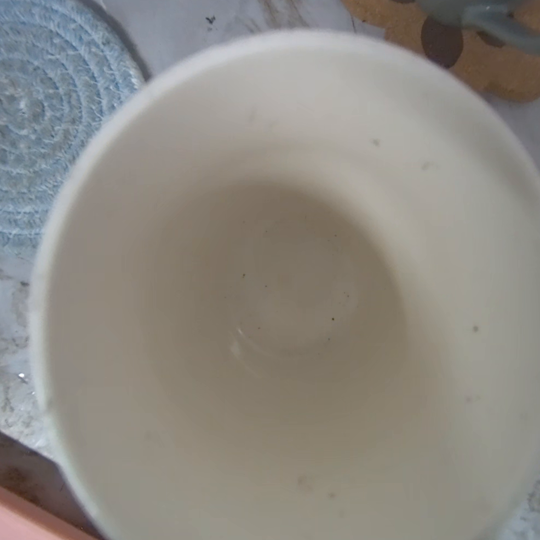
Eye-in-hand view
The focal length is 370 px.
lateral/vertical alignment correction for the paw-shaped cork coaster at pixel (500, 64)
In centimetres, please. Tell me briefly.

Correction is 9.0 centimeters to the right and 8.8 centimeters up.

